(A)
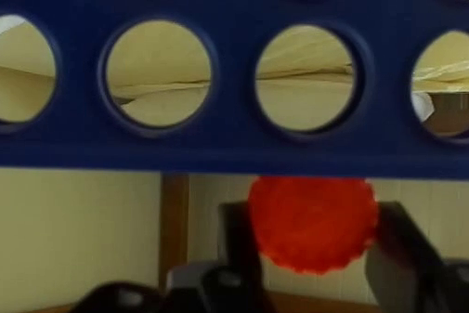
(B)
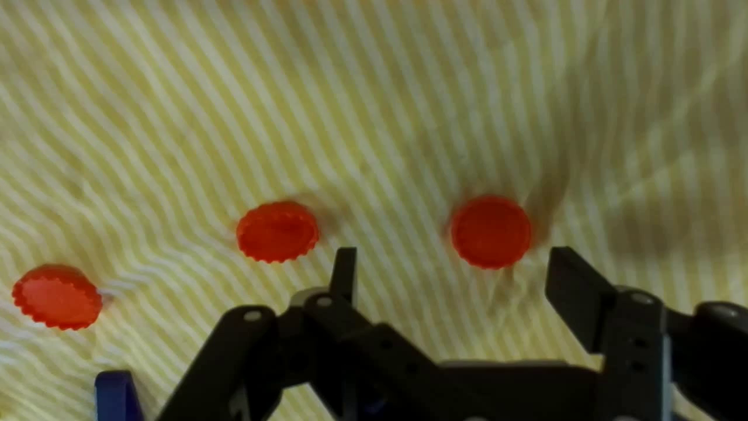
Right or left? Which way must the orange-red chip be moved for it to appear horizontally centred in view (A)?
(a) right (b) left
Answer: b
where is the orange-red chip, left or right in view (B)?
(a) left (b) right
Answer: b
